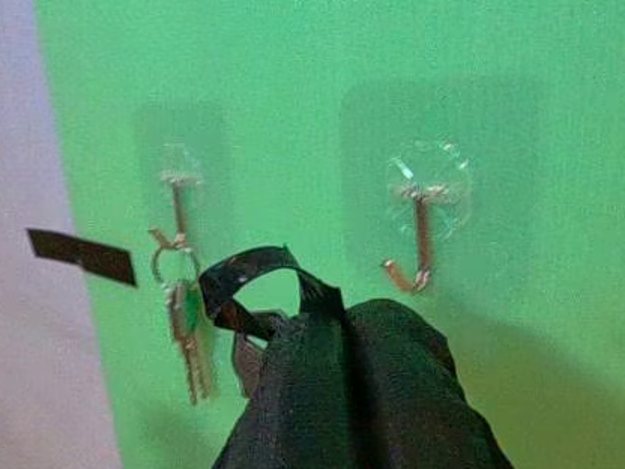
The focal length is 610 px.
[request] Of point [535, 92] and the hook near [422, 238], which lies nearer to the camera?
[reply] Should be point [535, 92].
